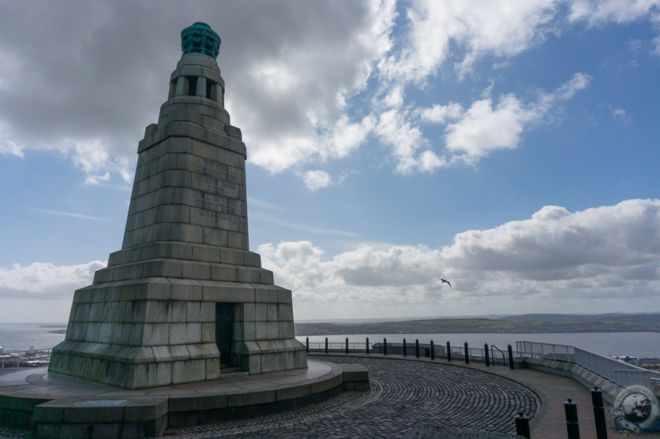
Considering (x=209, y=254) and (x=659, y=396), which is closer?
(x=659, y=396)

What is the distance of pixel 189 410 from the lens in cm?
942

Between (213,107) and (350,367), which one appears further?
(213,107)

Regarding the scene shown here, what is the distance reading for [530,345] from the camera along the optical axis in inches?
784

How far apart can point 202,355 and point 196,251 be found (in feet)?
12.3

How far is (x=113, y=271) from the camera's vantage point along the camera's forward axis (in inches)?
575

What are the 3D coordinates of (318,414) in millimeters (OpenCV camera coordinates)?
(-298, 5154, 10219)

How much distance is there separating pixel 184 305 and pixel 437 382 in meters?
9.74

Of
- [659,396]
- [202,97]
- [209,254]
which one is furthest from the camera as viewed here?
[202,97]

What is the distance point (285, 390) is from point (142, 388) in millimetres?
3978

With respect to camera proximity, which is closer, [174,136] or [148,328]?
[148,328]

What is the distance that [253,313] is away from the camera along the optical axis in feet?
47.1

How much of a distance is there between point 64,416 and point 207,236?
7819mm

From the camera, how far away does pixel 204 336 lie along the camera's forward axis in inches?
505

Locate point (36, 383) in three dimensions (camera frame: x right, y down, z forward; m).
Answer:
(-8.83, 4.92, 11.63)

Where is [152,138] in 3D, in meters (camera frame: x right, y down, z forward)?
(-7.56, -3.44, 16.45)

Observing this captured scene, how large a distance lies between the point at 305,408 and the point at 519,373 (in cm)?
1031

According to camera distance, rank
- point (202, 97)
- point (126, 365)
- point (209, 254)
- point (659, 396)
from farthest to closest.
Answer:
point (202, 97), point (209, 254), point (126, 365), point (659, 396)

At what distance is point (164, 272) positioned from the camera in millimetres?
12859

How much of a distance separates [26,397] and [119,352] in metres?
2.53

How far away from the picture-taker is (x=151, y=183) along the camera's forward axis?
15.5 metres

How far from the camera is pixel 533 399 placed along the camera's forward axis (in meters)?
11.6

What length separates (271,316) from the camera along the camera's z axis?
14953 millimetres
